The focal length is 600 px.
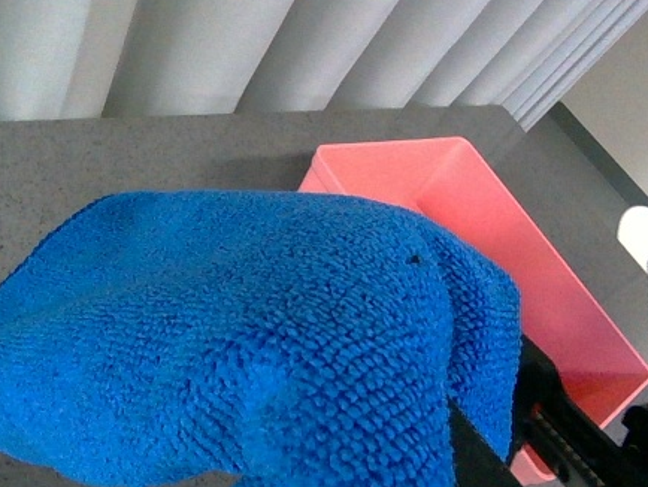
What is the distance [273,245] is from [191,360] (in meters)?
0.027

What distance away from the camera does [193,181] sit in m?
0.584

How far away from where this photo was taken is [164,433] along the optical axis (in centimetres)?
8.7

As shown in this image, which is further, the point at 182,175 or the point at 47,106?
the point at 182,175

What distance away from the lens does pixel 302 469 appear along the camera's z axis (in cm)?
6.8

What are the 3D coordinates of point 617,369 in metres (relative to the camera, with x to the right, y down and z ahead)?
(0.303, 0.130, 0.602)

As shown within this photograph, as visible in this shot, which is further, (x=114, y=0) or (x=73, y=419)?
(x=114, y=0)

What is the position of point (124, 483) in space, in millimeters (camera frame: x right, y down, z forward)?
(-35, 42, 102)

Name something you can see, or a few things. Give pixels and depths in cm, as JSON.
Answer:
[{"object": "bin", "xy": [512, 251], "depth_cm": 67.3}]

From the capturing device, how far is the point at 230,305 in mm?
89

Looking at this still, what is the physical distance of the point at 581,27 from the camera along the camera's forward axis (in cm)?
104.3

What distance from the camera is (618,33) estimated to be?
1.090m

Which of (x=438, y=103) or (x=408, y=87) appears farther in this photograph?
(x=438, y=103)

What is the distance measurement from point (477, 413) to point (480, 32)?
0.907 m

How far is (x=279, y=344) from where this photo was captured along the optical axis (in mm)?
76

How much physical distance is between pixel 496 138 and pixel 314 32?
496 millimetres

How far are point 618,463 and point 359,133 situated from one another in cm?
66.1

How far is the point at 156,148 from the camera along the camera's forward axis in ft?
1.935
